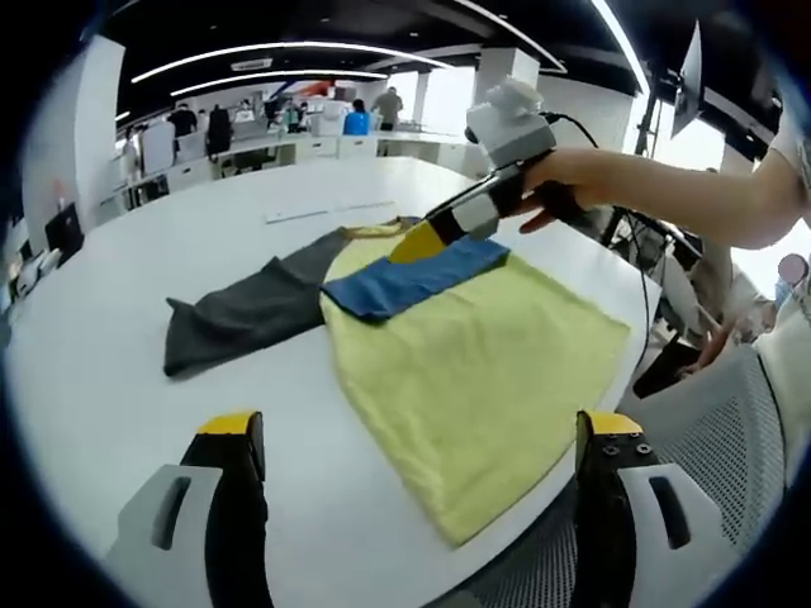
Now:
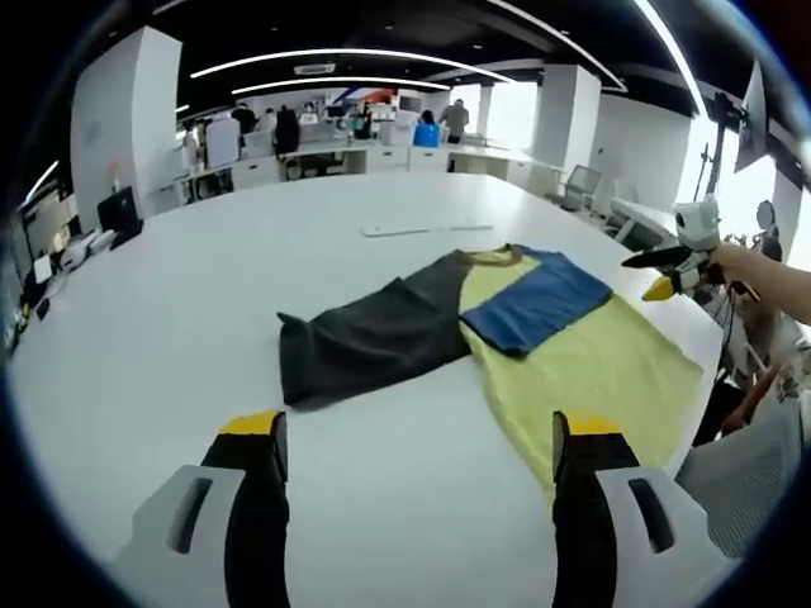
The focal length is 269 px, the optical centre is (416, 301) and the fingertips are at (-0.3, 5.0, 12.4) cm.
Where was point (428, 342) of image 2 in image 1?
[284, 314]
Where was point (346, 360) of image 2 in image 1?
[213, 333]
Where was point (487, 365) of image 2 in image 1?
[335, 332]
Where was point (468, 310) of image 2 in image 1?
[331, 282]
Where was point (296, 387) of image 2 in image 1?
[172, 361]
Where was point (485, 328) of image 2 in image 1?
[345, 297]
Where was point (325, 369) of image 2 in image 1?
[197, 343]
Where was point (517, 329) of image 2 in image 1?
[381, 297]
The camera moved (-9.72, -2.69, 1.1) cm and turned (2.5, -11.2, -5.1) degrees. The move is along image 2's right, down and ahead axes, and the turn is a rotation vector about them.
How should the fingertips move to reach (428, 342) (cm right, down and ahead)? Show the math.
Same point in image 1: (284, 314)
Lens distortion: too large to triangulate
Depth ≈ 27.2 cm
Right of the camera = (x - centre x) * depth / focal length = (428 - 416) * 27.2 / 269 = 1.2 cm
Down from the camera = (y - centre y) * depth / focal length = (342 - 301) * 27.2 / 269 = 4.1 cm
Offset = (right, down, depth) - fingertips = (1.2, 4.1, 27.2) - (-0.3, 5.0, 12.4) = (1.5, -0.9, 14.8) cm
Between the fingers? no
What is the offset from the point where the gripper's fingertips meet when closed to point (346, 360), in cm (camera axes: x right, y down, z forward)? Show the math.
Same point in image 1: (213, 333)
Lens distortion: too large to triangulate
Depth ≈ 23.2 cm
Right of the camera ≈ -6.3 cm
Down from the camera ≈ 5.3 cm
Offset = (right, down, depth) - fingertips = (-6.3, 5.3, 23.2) - (-0.3, 5.0, 12.4) = (-6.0, 0.3, 10.8) cm
Between the fingers? no
